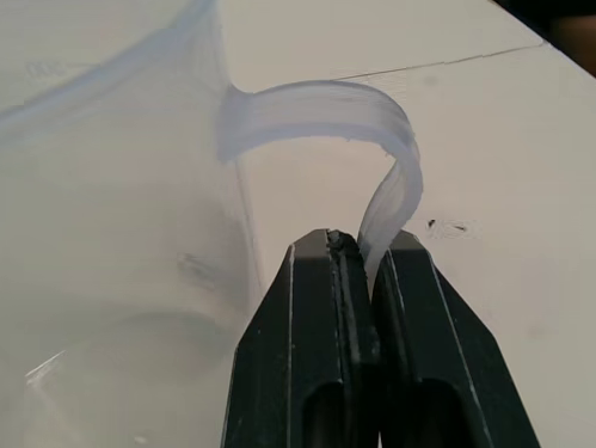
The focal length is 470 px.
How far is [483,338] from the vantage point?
61mm

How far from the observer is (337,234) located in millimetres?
80

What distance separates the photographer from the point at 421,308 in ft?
0.208

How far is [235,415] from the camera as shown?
0.058 metres

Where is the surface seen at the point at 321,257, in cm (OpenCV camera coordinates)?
(0.4, 0.5, 7.3)

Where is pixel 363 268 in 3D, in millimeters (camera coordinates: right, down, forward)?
(10, 7, 73)

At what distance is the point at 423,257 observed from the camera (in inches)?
2.77

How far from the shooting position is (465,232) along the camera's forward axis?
18.1 cm

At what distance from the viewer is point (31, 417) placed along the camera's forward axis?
134 millimetres

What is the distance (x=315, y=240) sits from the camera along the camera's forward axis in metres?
0.078

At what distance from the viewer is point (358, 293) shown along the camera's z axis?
0.221 feet

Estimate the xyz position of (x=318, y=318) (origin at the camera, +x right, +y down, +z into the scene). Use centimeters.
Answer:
(0.3, 1.3, 6.3)
